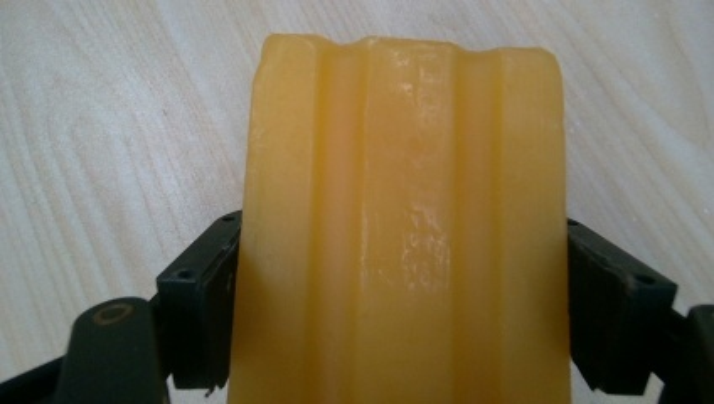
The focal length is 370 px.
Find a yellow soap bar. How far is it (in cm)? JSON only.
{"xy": [404, 221], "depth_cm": 7.0}
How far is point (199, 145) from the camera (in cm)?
11.0
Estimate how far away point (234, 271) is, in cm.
7.5
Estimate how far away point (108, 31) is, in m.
0.114
